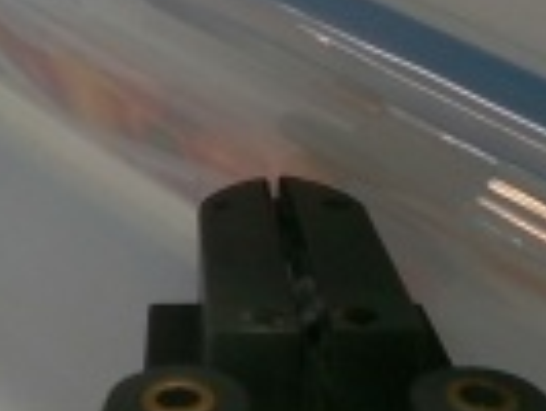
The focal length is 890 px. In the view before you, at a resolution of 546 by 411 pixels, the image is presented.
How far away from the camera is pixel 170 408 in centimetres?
7.2

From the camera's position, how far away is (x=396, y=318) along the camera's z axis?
8.2 centimetres

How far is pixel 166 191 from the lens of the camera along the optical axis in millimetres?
176

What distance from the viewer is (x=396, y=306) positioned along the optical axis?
0.084m

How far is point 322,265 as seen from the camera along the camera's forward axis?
0.089 meters

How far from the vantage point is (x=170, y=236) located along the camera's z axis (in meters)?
0.171

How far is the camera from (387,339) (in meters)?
0.081
